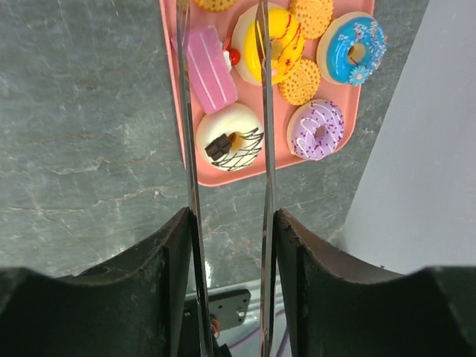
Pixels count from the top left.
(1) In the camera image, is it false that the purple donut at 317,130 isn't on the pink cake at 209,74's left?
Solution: no
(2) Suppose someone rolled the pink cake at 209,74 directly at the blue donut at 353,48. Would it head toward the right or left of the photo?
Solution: right
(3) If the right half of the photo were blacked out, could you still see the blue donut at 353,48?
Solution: no
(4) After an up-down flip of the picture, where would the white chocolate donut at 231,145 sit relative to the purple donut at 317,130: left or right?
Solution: left
